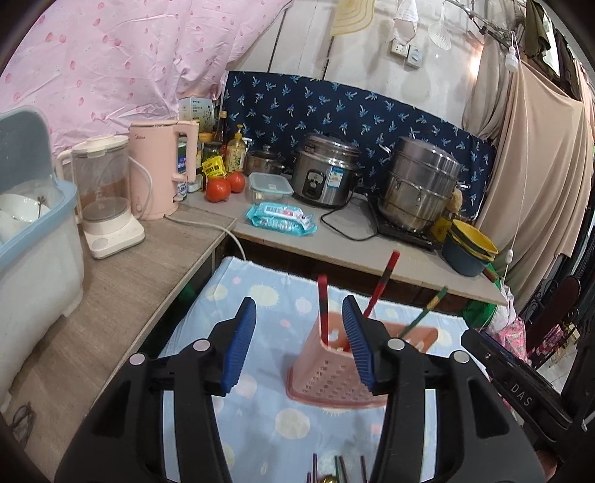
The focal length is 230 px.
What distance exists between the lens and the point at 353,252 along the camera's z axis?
64.6 cm

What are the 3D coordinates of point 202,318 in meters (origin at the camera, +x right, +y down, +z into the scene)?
(-0.167, 0.135, 0.357)

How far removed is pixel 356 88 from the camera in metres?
0.85

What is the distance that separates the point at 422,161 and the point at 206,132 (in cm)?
93.7

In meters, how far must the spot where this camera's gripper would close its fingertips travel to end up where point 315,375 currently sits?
0.17

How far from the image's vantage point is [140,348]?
27.1cm

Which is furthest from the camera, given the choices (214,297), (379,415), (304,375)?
(214,297)

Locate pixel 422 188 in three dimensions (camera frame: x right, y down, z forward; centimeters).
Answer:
(42.1, -17.8, 68.1)

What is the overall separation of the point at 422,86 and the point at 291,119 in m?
0.74

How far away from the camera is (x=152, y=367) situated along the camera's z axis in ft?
0.21

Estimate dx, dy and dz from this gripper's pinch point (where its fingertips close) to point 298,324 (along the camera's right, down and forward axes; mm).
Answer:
(0, 120, 275)

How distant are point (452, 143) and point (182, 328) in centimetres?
129.6

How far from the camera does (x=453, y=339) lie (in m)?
0.45

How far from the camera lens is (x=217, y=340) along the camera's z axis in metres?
0.08

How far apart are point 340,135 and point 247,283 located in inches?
33.16

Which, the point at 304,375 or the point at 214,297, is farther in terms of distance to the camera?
the point at 214,297

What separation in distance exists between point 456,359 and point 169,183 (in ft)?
1.99

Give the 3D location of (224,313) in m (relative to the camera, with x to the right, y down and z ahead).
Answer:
(-0.130, 0.129, 0.377)

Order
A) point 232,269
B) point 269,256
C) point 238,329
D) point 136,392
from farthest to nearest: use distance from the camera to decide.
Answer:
point 269,256 → point 232,269 → point 238,329 → point 136,392

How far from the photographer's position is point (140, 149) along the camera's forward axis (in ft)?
1.31

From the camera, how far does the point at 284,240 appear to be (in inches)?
24.37

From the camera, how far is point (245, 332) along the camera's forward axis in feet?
0.32

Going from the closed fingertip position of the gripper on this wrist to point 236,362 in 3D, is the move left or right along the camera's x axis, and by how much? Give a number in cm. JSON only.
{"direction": "left", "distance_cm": 2.4}

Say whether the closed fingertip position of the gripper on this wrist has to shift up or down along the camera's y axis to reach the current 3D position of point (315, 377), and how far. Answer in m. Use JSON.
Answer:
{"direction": "down", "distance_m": 0.131}

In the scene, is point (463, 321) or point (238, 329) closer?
point (238, 329)

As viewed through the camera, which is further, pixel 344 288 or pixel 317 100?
pixel 317 100

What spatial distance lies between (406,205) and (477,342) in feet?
2.21
